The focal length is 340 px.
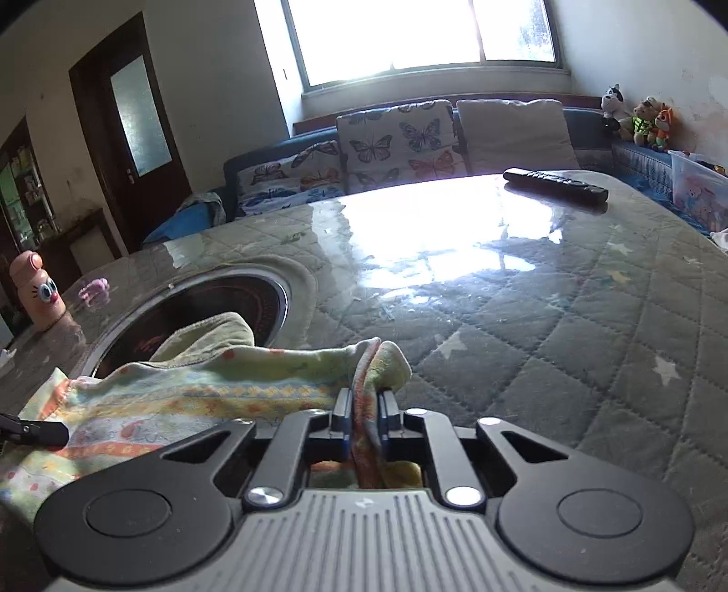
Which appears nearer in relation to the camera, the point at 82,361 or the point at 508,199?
the point at 82,361

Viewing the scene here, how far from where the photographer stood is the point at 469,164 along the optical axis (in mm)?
1534

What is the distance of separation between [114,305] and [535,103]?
1891mm

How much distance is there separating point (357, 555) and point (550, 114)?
6.316 ft

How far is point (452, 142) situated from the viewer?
1.49 meters

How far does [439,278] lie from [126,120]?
3015 mm

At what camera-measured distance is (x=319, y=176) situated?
1.65m

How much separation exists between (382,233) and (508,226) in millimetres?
141

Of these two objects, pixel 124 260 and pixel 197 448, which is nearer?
pixel 197 448

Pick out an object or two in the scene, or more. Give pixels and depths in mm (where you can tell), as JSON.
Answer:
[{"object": "grey quilted star-print cover", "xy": [568, 345], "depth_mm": 182}, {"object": "bright window", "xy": [409, 36]}]

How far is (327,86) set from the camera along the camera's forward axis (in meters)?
2.12

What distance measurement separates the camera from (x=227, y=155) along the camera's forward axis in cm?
183.5

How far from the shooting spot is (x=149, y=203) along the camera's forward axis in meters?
2.27

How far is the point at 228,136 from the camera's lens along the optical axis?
1766mm

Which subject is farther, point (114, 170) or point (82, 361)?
point (114, 170)

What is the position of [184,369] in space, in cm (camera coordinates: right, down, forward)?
(-12.6, 3.8, 21.0)

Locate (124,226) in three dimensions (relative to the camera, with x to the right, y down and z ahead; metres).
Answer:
(-1.969, -0.736, 2.201)

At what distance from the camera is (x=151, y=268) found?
0.49m
